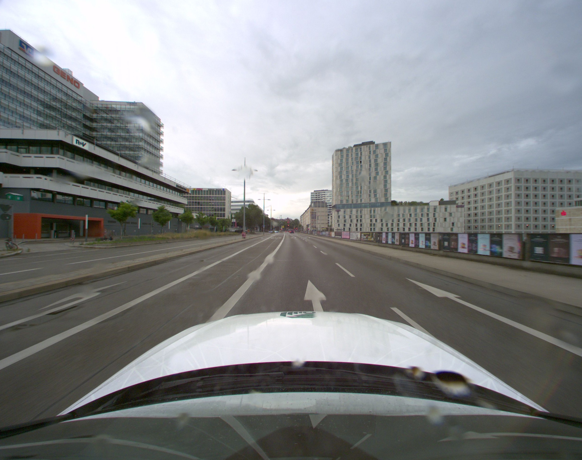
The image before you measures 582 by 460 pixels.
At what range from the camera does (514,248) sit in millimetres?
7665

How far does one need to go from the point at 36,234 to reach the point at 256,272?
140 ft

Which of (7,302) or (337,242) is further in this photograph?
(337,242)

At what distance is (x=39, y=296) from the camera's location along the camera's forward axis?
532 centimetres

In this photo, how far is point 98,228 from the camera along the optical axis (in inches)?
1657

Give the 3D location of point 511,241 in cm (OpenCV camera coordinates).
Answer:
(776, 45, 782)

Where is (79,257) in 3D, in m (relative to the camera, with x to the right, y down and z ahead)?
(-14.27, 1.91, 14.43)

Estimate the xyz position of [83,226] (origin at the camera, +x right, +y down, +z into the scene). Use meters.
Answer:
(-40.67, -0.39, 41.79)

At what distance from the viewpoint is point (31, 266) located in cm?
1047

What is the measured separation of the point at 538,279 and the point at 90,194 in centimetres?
5982

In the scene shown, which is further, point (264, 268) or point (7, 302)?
point (264, 268)

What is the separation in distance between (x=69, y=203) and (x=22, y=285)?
49150 mm

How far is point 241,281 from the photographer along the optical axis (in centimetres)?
673

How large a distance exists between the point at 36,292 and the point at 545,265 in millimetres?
14479

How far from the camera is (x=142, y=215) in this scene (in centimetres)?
6061

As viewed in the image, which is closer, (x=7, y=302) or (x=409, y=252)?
(x=7, y=302)

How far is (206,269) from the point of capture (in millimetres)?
8970

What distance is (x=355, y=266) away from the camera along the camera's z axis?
29.7ft

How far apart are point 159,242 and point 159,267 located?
25925 mm

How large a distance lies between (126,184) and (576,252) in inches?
2618

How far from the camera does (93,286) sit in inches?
246

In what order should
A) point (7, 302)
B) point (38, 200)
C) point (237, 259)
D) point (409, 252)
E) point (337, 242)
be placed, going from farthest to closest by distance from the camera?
point (38, 200), point (337, 242), point (409, 252), point (237, 259), point (7, 302)

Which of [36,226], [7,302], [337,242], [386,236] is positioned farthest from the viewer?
[36,226]
